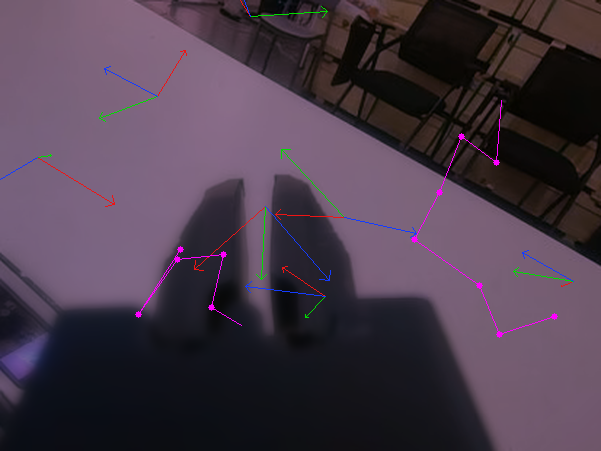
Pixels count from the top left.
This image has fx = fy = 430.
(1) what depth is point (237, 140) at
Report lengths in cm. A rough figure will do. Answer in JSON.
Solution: {"value_cm": 52}
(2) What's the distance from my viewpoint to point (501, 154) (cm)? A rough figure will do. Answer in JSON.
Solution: {"value_cm": 218}
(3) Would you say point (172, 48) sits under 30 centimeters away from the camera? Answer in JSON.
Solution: {"value": false}
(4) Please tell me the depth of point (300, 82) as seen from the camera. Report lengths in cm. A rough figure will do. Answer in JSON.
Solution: {"value_cm": 290}
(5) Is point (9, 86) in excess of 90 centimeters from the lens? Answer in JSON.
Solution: {"value": false}
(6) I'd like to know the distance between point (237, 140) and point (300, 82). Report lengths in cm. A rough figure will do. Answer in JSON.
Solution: {"value_cm": 254}
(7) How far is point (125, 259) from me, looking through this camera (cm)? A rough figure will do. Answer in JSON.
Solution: {"value_cm": 29}
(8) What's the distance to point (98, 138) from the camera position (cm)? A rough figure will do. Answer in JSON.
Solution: {"value_cm": 40}
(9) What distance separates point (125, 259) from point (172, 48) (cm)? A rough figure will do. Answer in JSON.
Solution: {"value_cm": 53}
